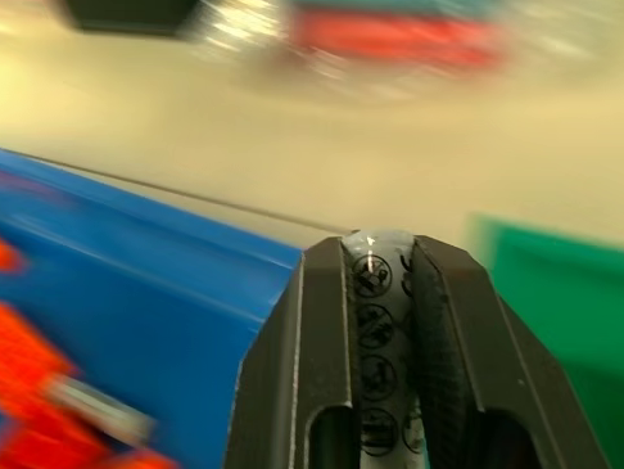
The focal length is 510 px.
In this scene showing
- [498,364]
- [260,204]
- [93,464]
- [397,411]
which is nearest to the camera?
[498,364]

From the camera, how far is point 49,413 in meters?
0.209

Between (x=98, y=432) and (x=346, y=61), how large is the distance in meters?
0.232

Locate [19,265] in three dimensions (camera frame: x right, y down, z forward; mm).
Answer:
(-152, 16, 260)

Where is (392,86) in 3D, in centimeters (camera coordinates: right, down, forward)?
(4.6, -8.4, 28.8)

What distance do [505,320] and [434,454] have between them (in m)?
0.021

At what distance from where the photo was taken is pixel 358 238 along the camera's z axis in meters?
0.090

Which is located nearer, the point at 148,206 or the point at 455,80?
the point at 148,206

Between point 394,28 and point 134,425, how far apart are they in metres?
0.248

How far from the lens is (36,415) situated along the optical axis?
0.209 meters

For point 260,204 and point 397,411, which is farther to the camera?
point 260,204

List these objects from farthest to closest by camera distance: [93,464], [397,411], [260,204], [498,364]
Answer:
1. [260,204]
2. [93,464]
3. [397,411]
4. [498,364]

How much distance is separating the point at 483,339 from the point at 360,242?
0.102 feet

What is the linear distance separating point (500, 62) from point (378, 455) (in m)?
0.263

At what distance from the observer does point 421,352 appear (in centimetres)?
7.9

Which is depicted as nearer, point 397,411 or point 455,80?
point 397,411

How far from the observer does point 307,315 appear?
6.7 cm

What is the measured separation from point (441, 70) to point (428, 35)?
2.3cm

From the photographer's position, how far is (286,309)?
7.1 centimetres

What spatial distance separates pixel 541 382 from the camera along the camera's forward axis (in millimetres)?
61

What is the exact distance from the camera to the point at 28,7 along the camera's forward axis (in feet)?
1.294

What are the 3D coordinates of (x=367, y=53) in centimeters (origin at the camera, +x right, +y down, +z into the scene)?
(3.3, -10.6, 29.5)

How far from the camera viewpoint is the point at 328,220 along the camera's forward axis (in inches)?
9.79
